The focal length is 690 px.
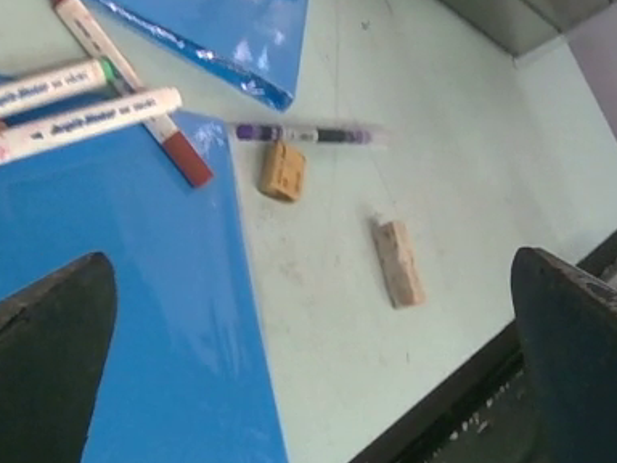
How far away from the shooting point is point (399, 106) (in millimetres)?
519

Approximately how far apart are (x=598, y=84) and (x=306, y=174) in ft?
1.801

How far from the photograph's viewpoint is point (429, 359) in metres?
0.449

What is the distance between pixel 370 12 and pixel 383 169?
0.463 ft

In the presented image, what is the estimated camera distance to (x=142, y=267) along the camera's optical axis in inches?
12.93

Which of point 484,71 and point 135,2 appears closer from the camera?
point 135,2

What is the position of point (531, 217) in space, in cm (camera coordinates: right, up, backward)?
(19.2, 1.2, -59.5)

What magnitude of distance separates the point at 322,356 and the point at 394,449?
0.071 metres

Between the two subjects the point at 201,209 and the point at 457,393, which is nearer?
the point at 201,209

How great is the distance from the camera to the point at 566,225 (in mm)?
631

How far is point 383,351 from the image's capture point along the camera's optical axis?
42.3cm

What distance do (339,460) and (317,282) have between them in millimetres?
98

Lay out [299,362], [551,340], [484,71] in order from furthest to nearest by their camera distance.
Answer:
[484,71] → [299,362] → [551,340]

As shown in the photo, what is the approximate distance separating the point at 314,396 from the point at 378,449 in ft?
0.177

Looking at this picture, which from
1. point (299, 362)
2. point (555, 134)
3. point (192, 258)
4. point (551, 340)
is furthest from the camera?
point (555, 134)

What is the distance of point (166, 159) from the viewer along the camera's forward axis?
0.357m

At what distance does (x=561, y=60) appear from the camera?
0.756 m

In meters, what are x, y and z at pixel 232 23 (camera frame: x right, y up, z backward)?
(-0.045, 0.124, -0.404)

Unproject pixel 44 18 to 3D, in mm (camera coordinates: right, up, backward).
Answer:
(-133, 107, -340)

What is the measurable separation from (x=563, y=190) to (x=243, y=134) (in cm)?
38.1

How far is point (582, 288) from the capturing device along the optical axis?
11.4 centimetres

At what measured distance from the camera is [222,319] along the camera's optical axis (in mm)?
345
